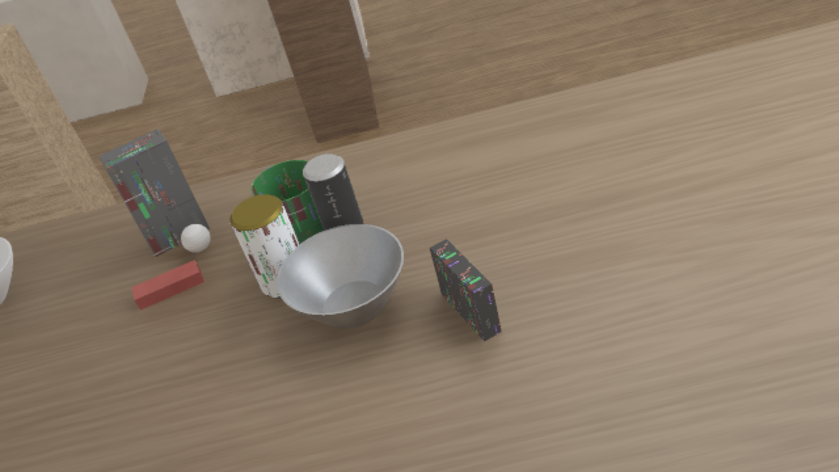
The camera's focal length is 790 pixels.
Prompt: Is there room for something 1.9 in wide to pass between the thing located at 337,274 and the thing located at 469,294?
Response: Nope.

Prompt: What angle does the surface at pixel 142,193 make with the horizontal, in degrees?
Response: 90 deg.

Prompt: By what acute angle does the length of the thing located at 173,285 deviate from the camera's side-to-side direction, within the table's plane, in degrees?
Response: 24 deg.

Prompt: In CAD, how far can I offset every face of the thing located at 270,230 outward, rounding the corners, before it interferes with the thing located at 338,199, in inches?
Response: 1.5 in.

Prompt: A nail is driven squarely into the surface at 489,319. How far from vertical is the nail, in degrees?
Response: 90 deg.

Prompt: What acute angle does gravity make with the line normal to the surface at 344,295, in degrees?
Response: 0 deg.

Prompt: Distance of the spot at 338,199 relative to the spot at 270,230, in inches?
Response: 3.7 in.

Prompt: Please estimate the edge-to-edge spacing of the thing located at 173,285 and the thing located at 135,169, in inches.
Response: 2.8 in.

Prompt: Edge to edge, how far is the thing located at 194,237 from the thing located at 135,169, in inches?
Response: 0.5 in.

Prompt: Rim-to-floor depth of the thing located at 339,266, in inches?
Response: 2.4 in.

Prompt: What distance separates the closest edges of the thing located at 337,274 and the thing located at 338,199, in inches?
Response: 0.5 in.

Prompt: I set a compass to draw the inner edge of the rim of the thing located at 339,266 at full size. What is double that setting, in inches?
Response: 5.8 in.

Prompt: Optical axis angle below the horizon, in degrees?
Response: 39 deg.

